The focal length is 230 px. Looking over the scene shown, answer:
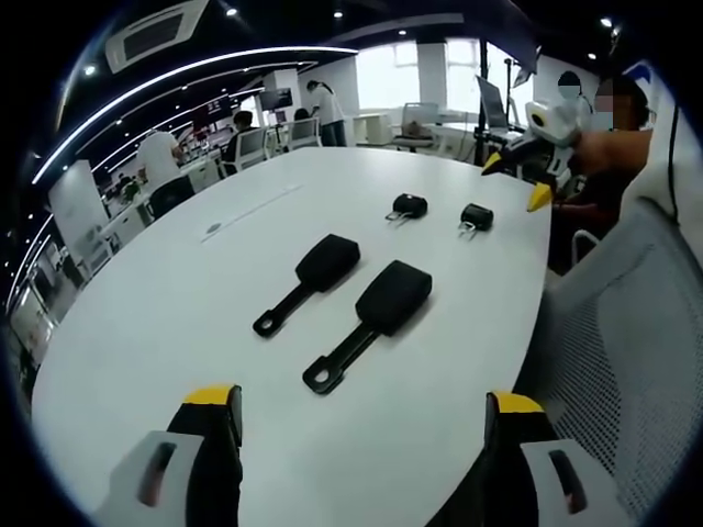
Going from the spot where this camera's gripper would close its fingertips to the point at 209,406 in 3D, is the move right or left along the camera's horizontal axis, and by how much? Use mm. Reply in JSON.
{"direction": "left", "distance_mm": 68}

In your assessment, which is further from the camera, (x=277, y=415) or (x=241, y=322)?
(x=241, y=322)

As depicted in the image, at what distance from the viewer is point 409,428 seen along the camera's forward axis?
15.1cm

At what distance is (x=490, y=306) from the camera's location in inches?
9.06

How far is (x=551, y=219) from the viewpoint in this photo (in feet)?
1.236

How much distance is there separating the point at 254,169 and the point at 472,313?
92.6 cm

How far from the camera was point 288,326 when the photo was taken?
23.2cm

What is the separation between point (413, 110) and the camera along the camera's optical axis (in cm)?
247.6

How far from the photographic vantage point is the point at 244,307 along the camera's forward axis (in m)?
0.256

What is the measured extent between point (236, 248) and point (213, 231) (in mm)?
140

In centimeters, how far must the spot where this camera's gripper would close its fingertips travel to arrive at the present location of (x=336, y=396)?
7.4

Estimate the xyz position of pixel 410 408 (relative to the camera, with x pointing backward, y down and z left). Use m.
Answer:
(-0.163, 0.103, -0.038)

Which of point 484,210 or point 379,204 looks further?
point 379,204

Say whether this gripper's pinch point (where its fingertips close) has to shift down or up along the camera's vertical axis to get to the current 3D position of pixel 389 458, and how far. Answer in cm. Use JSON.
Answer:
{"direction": "down", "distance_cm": 7.2}

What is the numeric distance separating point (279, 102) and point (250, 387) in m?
4.817

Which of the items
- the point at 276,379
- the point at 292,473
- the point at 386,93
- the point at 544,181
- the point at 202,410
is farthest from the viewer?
the point at 386,93

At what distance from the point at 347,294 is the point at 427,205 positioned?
23.2 centimetres

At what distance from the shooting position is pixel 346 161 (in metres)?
0.685

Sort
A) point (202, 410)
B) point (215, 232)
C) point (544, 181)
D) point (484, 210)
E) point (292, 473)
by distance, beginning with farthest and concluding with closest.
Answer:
point (215, 232) > point (484, 210) > point (544, 181) > point (292, 473) > point (202, 410)

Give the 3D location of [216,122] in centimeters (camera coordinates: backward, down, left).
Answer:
(-285.0, -284.4, 261.1)

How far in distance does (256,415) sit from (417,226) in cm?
33.3

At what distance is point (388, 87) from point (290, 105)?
187.6 centimetres

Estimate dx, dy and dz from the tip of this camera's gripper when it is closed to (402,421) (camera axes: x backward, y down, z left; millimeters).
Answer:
(-40, 51, -28)

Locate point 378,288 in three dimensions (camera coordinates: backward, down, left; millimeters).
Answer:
(-231, 8, -16)

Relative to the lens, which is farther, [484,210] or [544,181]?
[484,210]

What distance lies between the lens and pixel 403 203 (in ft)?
1.233

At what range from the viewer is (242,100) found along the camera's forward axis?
2.926m
